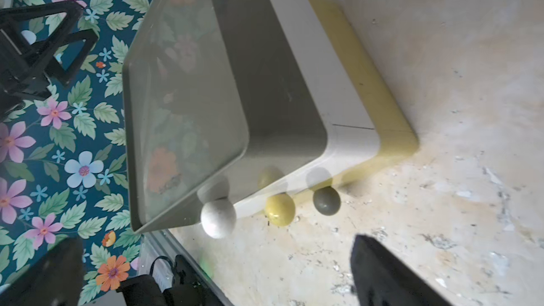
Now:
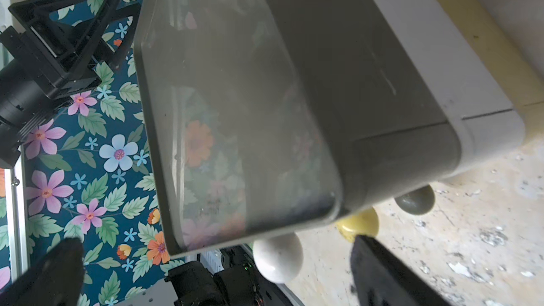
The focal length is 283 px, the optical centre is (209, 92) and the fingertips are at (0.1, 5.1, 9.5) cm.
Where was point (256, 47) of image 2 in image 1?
[214, 72]
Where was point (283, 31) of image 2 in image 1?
[230, 56]
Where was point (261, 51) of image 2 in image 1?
[216, 74]
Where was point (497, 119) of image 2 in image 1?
[359, 131]
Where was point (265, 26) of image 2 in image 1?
[220, 56]
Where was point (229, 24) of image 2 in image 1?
[198, 56]
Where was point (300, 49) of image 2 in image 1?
[237, 69]
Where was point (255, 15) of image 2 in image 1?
[215, 49]
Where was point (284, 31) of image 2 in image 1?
[230, 56]
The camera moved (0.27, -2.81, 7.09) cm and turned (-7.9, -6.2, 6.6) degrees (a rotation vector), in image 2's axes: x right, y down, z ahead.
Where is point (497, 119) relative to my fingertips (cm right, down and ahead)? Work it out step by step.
In image 1: (359, 131)
Lens distortion: small
With the camera's turn undone = (359, 131) rotated by (7.9, 6.2, -6.6) degrees = (401, 73)
Parallax in x = 401 - 497 = -96 px
Pixels from centre = 401 - 209 = 192 px
Depth = (focal length * move right - pixels from centre * move ahead) / parallax = (283 * 0.27 - 192 * 7.09) / (-96) = (76.41 - 1361.28) / (-96) = -1284.87 / (-96) = 13.4 cm
Right of the camera = (x - centre x) * depth / focal length = (497 - 209) * 13.4 / 283 = 13.6 cm
Down from the camera = (y - centre y) * depth / focal length = (119 - 92) * 13.4 / 283 = 1.3 cm
Offset = (right, down, depth) - fingertips = (13.6, 1.3, 13.4) - (0.1, 5.1, 9.5) = (13.5, -3.8, 3.9) cm
Between the fingers? no
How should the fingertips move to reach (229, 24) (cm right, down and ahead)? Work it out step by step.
In image 1: (198, 56)
Lens distortion: small
With the camera's turn undone = (198, 56) rotated by (7.9, 6.2, -6.6) degrees = (222, 15)
Parallax in y = 15 - 24 = -9 px, too small to triangulate
Depth by eye: about 13.3 cm
Right of the camera: about 1.0 cm
Down from the camera: about -3.0 cm
Offset = (right, down, depth) - fingertips = (1.0, -3.0, 13.3) - (0.1, 5.1, 9.5) = (0.9, -8.1, 3.8) cm
Between the fingers? no
